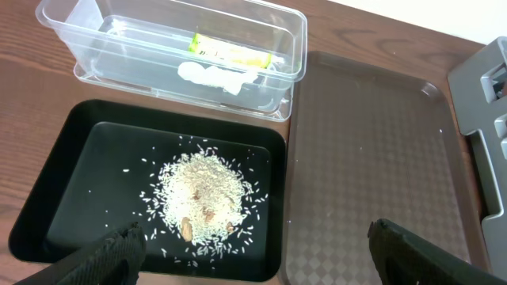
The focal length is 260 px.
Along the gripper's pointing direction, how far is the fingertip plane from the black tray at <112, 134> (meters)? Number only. 0.242
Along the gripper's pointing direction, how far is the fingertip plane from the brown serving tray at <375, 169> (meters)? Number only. 0.271
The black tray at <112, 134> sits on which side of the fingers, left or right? left
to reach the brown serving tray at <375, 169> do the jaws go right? Yes
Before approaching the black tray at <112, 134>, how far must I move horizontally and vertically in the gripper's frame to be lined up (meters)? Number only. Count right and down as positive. (-0.192, 0.068)
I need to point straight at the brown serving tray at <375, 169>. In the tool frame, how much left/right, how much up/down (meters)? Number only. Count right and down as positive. (0.188, 0.140)
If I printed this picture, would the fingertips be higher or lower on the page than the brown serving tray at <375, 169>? Lower
